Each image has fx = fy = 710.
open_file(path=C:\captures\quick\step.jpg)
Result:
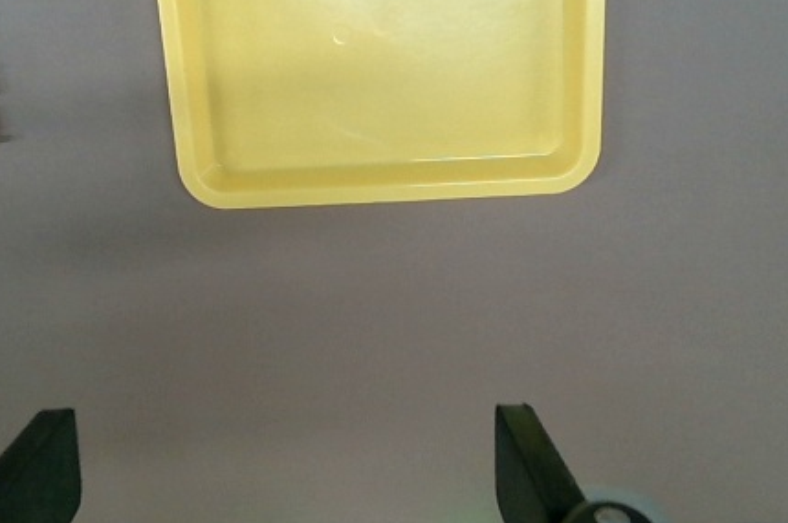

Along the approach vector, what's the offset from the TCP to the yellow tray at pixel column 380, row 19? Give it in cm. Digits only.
40.8
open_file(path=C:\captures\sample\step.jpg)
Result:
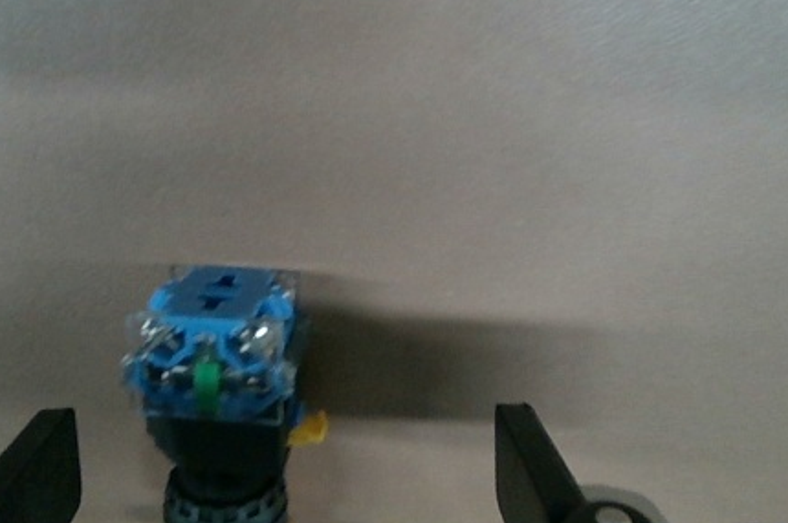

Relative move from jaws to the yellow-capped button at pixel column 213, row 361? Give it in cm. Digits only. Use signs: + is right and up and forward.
(-1.4, 2.1, -1.7)
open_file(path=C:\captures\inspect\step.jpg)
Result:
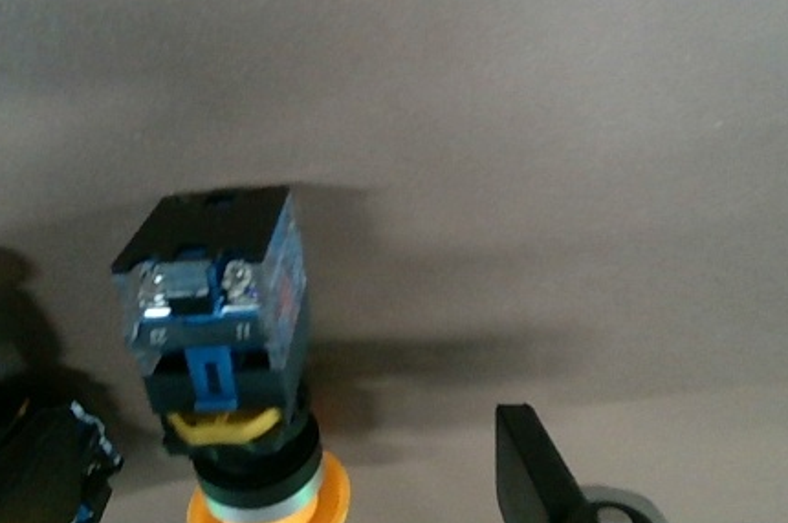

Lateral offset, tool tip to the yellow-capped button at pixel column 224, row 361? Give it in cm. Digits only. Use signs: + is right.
-1.0
